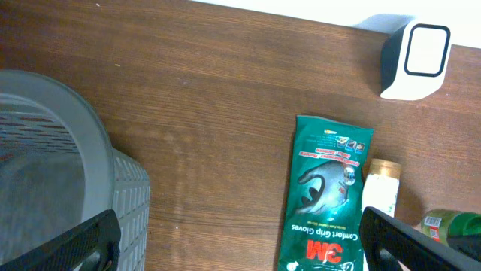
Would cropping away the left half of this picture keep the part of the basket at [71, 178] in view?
No
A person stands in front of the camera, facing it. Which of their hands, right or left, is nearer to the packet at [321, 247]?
Left
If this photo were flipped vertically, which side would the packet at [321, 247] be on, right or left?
Right
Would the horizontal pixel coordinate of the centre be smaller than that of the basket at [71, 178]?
No
